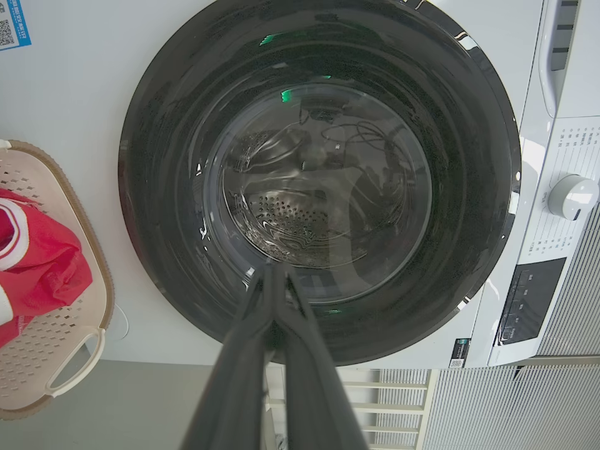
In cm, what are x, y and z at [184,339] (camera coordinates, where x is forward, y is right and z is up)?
(48.8, -18.9, -18.8)

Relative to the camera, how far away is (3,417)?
27.9 cm

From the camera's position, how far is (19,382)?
32.8cm

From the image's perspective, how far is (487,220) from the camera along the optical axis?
321 mm

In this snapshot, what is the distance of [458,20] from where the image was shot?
283mm

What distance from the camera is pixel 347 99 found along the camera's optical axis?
0.330 meters

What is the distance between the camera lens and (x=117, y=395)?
0.606 meters

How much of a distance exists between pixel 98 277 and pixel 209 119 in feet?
0.964

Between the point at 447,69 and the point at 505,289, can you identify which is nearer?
the point at 447,69

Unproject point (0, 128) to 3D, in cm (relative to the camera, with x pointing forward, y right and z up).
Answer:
(35.0, -38.1, 12.3)

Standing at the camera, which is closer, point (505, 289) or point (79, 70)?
point (79, 70)

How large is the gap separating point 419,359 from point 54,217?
1.833 feet

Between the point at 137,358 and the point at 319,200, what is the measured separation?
428mm

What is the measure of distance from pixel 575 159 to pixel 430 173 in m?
0.159

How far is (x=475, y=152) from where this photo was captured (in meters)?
0.302

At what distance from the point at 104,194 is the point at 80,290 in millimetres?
123

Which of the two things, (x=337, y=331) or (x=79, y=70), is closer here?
(x=79, y=70)

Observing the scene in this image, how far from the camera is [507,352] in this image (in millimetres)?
479

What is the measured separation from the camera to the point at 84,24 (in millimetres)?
295

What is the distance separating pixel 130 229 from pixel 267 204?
17.2 cm

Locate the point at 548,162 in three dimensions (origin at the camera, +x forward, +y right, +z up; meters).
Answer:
(0.340, 0.273, 0.069)
